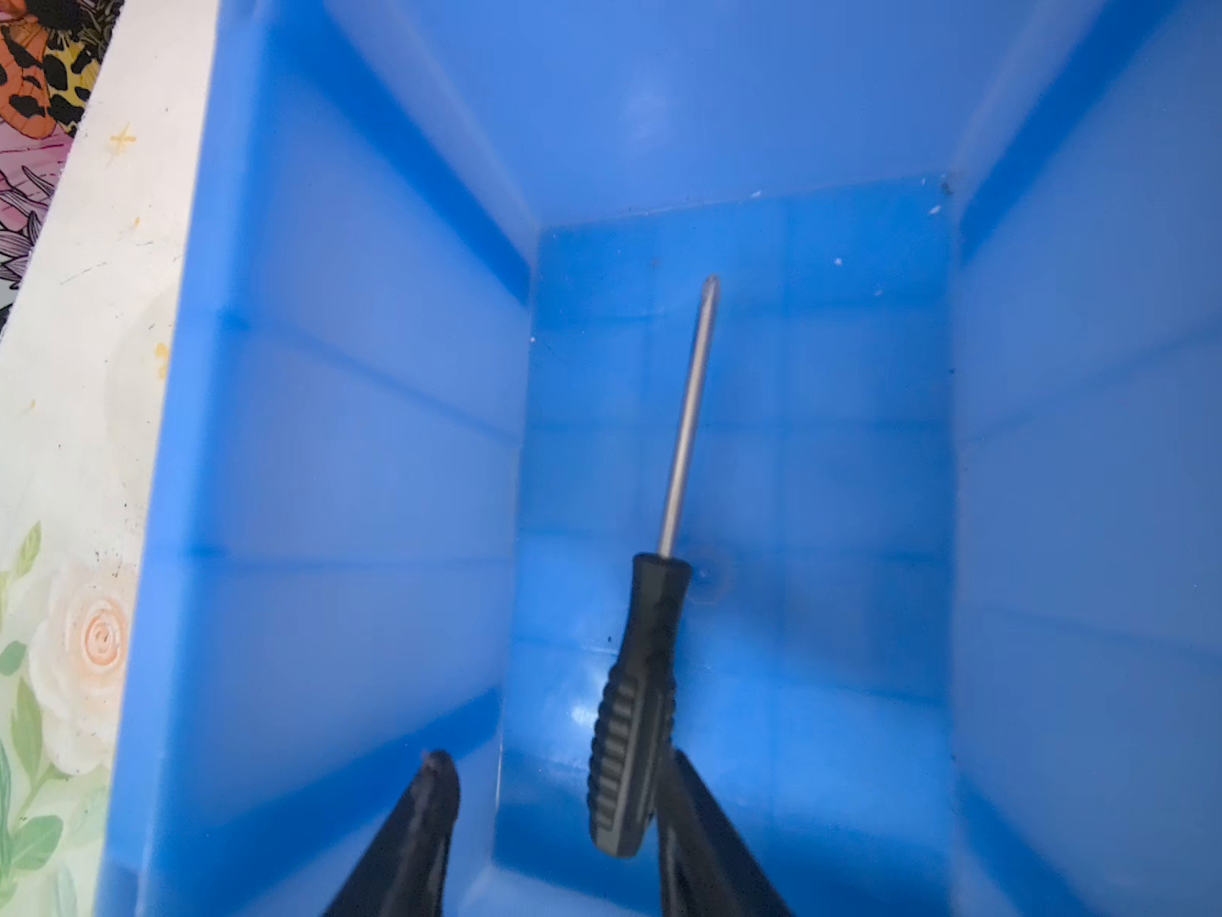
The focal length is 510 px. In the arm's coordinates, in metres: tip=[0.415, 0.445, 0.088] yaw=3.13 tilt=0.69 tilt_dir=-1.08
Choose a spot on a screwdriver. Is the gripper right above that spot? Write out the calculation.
Screwdriver: pixel (652, 604)
Spot straight below the gripper: (615, 700)
Error right in the image ≈ 0.010 m
Error up in the image ≈ 0.024 m
Image right, in the arm's axes = (cos(yaw), sin(yaw)) = (cos(3.13), sin(3.13)) = (-1.000, 0.012)
Image up, in the arm's axes = (-sin(yaw), cos(yaw)) = (-0.012, -1.000)
Move = error right × image right + error up × image up = 0.010 × (-1.000, 0.012) + 0.024 × (-0.012, -1.000) = (-0.010, -0.024) m
Target = tip + move = (0.415, 0.445) + (-0.010, -0.024) = (0.405, 0.421) m
Length of the move = √((-0.010)² + (-0.024)²) = 0.026 m
Lined up (within 0.02 m)? 0.026 ≥ 0.02, so no
